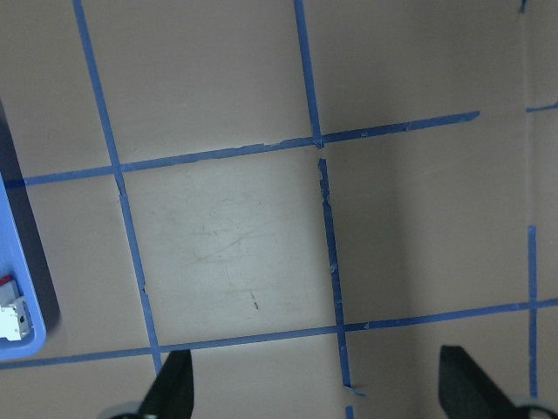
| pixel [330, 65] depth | 44.6 cm |
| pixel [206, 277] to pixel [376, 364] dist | 24.6 cm |
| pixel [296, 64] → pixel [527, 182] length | 30.0 cm |
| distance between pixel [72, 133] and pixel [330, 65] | 30.4 cm |
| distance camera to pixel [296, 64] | 44.7 cm |
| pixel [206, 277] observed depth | 50.2 cm |
